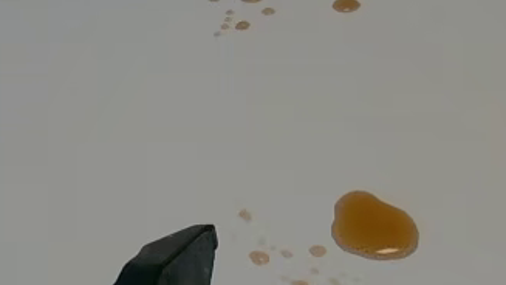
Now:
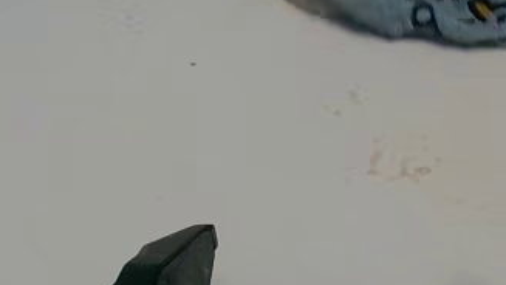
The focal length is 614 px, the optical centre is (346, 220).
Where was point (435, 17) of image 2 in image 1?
moved
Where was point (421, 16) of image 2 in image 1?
moved
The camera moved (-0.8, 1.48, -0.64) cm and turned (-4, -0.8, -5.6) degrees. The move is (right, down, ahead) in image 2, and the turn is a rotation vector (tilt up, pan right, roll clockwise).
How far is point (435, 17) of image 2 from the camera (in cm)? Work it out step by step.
Match in image 1: it moved, so can't triangulate
Estimated depth ≈ 24.8 cm
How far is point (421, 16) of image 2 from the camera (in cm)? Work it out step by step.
Match in image 1: it moved, so can't triangulate
Estimated depth ≈ 25.0 cm
